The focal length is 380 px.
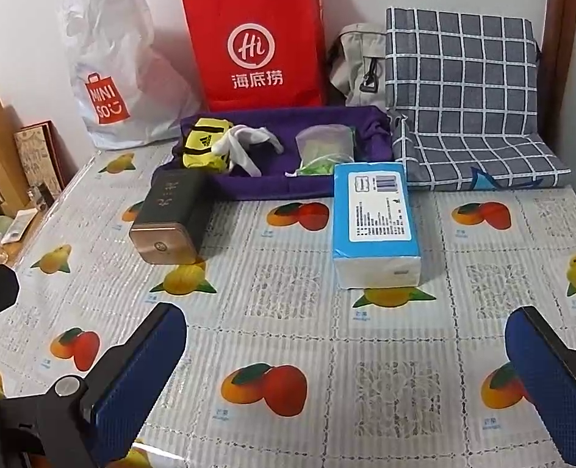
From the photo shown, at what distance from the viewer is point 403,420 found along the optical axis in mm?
295

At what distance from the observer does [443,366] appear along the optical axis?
32.4 cm

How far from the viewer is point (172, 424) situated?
32.3 centimetres

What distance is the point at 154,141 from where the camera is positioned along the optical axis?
0.692m

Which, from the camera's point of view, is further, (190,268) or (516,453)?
(190,268)

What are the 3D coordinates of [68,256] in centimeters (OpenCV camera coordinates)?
(-34.5, 4.2, 51.4)

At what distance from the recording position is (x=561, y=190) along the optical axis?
17.97 inches

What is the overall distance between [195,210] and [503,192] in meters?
0.427

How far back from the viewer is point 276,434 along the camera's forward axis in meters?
0.307

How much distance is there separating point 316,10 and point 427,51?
20.4 cm

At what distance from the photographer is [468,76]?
1.705 feet

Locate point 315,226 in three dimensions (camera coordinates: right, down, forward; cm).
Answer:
(3.6, -0.9, 48.5)

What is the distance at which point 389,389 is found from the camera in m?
0.319

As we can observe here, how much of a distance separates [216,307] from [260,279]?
62mm

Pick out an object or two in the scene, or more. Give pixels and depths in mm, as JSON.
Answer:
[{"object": "blue tissue pack", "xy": [374, 227], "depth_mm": 388}, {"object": "dark tin box", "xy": [170, 223], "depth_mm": 436}]

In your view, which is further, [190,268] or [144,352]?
[190,268]

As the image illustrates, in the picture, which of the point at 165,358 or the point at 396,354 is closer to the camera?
the point at 165,358

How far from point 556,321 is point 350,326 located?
8.90 inches
